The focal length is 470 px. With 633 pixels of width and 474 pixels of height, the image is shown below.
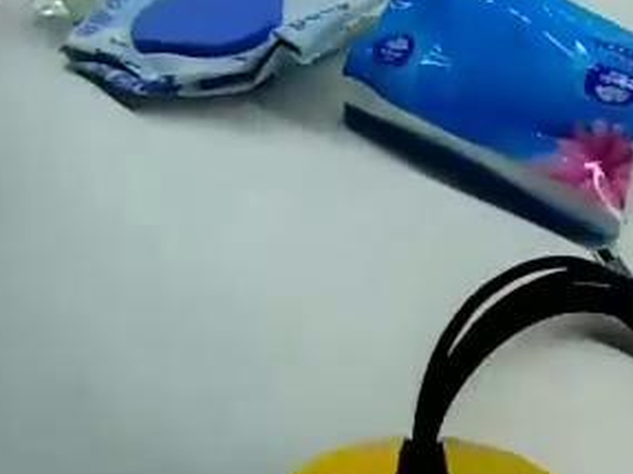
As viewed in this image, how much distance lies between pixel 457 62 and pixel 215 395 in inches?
5.94

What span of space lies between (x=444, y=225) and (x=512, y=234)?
1.08 inches

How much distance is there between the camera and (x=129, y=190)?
0.709ft

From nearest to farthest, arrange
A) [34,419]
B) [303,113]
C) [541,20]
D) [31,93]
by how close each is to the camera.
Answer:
[541,20] → [34,419] → [303,113] → [31,93]

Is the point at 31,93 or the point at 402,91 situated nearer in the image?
the point at 402,91

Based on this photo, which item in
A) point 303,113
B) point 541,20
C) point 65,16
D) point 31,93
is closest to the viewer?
point 541,20

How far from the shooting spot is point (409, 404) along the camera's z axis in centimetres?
14.8

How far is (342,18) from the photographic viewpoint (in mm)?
201

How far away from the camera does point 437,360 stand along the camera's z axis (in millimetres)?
131

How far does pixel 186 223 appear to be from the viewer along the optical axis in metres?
0.200

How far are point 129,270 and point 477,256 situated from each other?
0.146 m

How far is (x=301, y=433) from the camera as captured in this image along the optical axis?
15.0 centimetres

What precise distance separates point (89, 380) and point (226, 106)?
0.479 ft

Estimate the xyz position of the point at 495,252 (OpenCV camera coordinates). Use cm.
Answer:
(6.8, 0.6, 16.8)

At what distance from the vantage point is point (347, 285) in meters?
0.173

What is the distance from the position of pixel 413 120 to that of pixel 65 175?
189 millimetres

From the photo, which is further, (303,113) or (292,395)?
(303,113)

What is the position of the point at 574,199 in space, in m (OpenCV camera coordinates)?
(0.094, -0.014, 0.153)

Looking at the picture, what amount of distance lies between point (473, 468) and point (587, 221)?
11.1 cm

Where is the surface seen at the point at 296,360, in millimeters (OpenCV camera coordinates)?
(-8, 44, 163)

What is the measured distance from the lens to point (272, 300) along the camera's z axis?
17.5cm

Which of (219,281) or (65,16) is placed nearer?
(219,281)

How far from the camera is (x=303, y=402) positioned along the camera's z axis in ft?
0.509
